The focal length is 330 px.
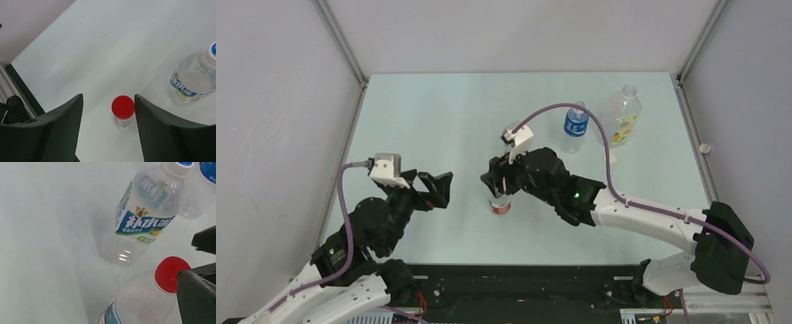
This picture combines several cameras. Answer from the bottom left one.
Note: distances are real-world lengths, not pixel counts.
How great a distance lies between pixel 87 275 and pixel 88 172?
8.29 inches

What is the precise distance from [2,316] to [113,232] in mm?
182

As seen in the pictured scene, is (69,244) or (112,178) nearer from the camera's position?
(69,244)

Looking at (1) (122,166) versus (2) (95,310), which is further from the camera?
(1) (122,166)

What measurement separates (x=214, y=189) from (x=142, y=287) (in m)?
0.292

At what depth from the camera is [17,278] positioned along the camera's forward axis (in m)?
0.427

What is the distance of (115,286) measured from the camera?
474 mm

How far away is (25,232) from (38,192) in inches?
3.33

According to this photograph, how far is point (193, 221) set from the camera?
608 mm

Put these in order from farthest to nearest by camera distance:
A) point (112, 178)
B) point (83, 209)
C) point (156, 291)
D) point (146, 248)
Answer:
point (112, 178) > point (83, 209) > point (146, 248) > point (156, 291)

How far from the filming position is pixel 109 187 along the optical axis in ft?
1.908

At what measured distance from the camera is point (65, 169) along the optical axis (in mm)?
569

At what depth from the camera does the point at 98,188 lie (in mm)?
570

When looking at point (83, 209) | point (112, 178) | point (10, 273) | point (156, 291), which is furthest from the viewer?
point (112, 178)

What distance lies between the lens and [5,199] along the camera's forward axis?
48.9 cm

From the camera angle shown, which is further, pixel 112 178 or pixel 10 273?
pixel 112 178

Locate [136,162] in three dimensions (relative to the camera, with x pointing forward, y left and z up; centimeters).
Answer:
(64.7, -5.6, 16.0)

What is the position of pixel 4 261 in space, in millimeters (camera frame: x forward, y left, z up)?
(434, 141, -25)

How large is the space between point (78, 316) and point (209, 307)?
13.03 inches

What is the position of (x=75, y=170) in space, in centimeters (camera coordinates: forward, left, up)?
(57.7, 5.8, 13.1)

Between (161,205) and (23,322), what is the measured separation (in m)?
0.221

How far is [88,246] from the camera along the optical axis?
0.495 metres

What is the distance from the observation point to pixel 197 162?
2.348 feet
